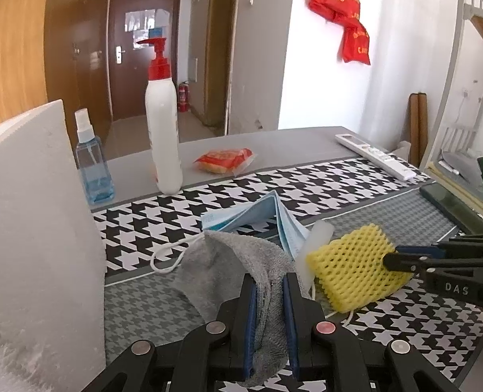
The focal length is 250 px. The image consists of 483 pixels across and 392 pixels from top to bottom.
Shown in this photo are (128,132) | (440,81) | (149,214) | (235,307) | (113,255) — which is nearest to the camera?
(235,307)

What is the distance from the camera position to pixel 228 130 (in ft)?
7.221

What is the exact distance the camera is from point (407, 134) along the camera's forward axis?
1.957 m

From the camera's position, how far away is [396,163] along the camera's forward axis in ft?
1.291

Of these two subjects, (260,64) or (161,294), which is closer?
(161,294)

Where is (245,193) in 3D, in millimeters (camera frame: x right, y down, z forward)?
(5, -3, 323)

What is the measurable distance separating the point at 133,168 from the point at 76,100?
159.1cm

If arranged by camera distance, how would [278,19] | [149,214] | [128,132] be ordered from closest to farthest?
[149,214] < [278,19] < [128,132]

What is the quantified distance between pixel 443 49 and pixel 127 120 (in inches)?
156.23

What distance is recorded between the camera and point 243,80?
1718 mm

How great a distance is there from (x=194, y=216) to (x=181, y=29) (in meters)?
3.717

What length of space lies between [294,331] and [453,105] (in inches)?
93.96

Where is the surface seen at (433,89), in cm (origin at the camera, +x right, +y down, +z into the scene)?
(180.8, -110.8, 166.7)

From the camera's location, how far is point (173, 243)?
0.246m

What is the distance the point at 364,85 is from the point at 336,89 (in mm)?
275

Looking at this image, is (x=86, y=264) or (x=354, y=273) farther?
(x=354, y=273)

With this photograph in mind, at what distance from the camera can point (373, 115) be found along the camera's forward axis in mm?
1641

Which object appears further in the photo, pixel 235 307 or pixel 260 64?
pixel 260 64

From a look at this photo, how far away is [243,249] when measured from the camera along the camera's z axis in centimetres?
12.3

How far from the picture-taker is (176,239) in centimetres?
25.1

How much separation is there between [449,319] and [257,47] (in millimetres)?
1702

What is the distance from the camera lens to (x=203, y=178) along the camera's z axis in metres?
0.354

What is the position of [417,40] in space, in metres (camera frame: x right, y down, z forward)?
(1.400, -1.373, 1.353)
